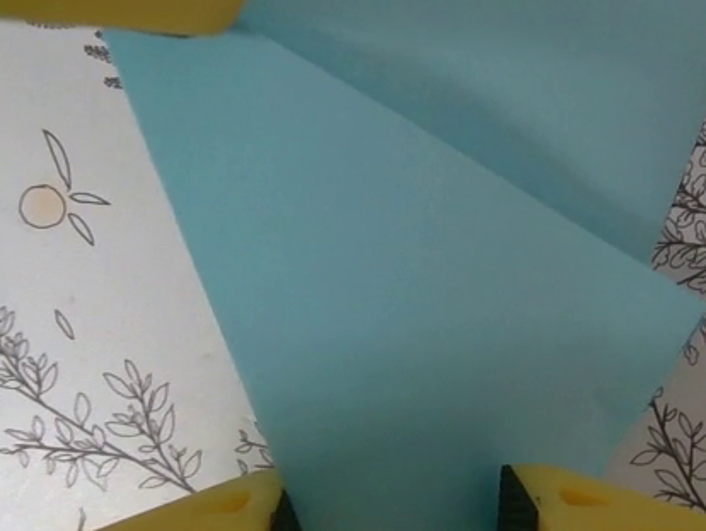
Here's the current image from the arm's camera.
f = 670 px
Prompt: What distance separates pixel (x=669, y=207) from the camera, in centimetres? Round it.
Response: It's roughly 11 cm from the lens.

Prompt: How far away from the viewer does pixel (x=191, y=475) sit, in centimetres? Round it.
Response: About 12 cm from the camera.

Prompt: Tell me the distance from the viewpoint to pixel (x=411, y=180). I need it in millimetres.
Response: 115 mm, roughly.

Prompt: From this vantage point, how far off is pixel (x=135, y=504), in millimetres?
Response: 118 mm, roughly.

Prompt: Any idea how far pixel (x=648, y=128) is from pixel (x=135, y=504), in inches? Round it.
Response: They're about 4 in apart.

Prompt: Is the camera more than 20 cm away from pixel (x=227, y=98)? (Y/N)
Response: N

